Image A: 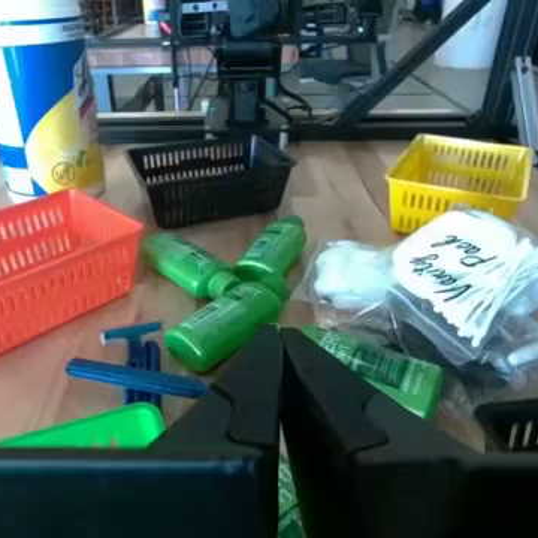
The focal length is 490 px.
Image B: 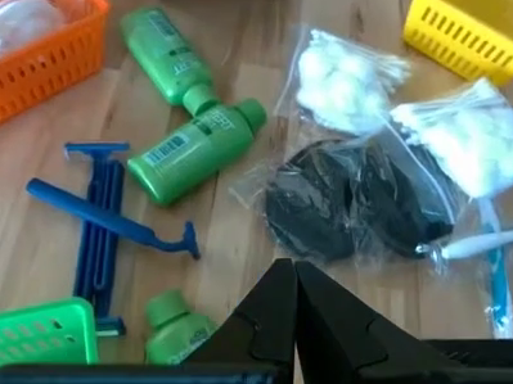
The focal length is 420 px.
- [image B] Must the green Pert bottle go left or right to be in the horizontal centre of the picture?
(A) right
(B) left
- A
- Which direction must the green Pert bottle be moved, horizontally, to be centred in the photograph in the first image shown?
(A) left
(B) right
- A
